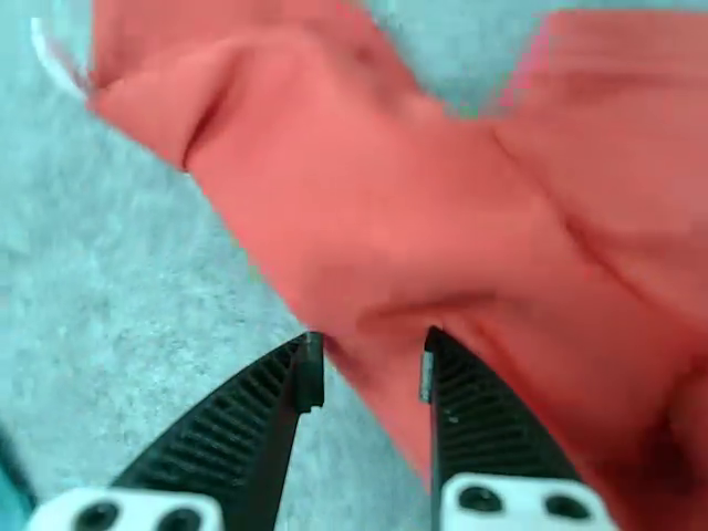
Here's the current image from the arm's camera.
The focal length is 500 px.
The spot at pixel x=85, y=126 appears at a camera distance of 14.9 centimeters.
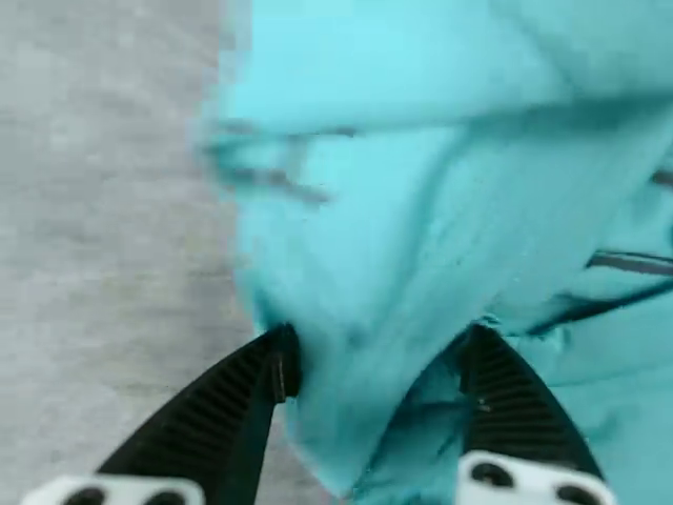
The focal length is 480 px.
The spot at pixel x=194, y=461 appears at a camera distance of 8.2 centimeters.
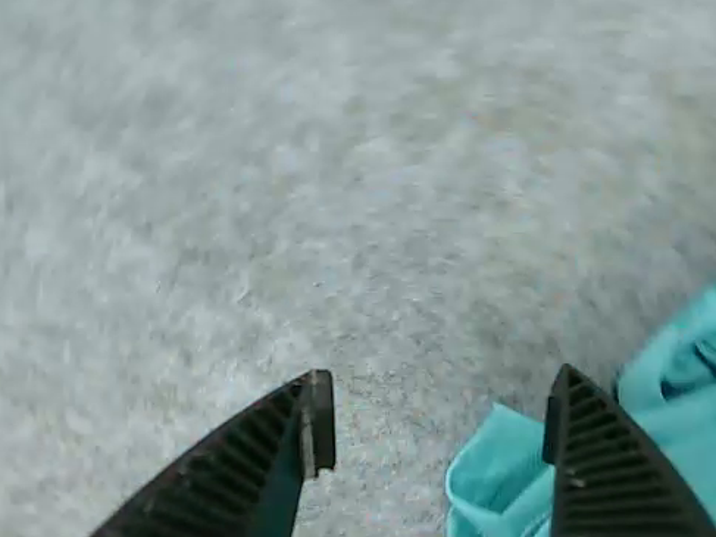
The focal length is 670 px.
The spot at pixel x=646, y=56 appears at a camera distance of 19.9 centimeters.
